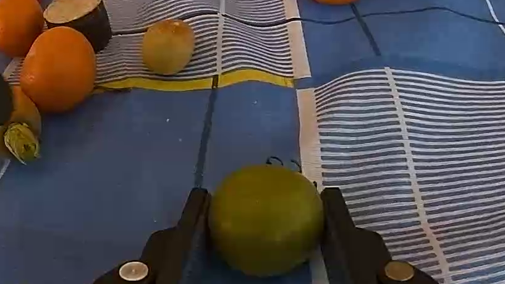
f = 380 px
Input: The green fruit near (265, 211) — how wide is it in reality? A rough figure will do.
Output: Approx. 3 cm.
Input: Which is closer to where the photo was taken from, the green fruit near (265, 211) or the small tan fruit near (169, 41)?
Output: The green fruit.
